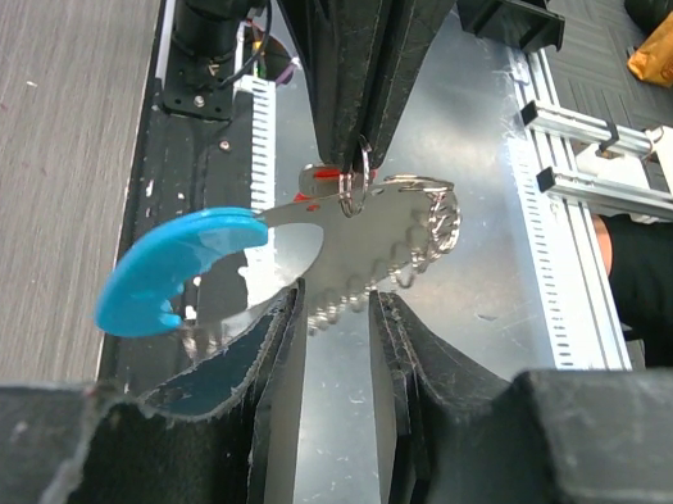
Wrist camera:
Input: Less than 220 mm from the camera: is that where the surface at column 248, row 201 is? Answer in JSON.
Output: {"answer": false}
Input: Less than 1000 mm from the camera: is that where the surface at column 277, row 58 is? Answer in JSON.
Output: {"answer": true}
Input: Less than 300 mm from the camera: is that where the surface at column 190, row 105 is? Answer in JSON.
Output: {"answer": false}
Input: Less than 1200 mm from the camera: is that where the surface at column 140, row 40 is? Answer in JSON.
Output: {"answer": true}
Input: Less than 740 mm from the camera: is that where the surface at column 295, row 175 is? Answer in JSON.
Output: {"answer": true}
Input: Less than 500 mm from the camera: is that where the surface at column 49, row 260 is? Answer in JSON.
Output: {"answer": true}
